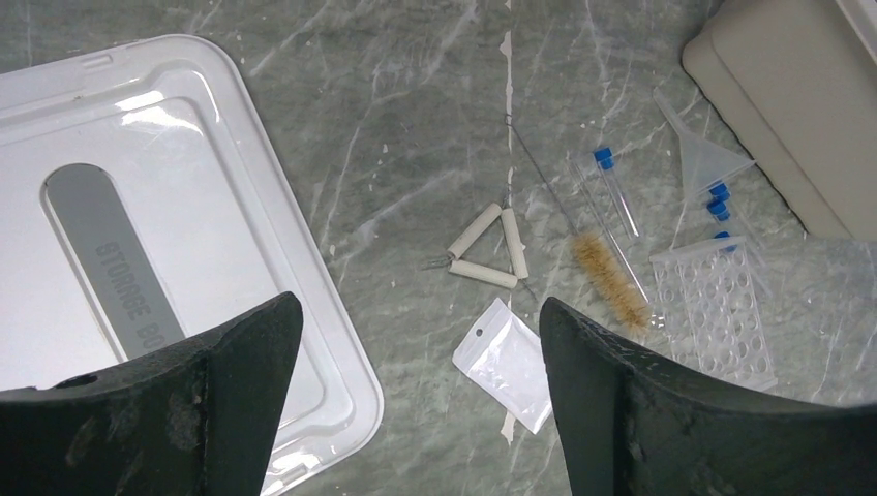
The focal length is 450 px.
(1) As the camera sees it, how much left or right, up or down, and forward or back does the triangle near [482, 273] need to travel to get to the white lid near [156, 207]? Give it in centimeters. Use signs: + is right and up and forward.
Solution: [-20.2, 4.3, -6.9]
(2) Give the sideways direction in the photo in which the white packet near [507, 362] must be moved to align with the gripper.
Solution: left
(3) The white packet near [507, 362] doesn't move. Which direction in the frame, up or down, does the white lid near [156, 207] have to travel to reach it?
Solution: down
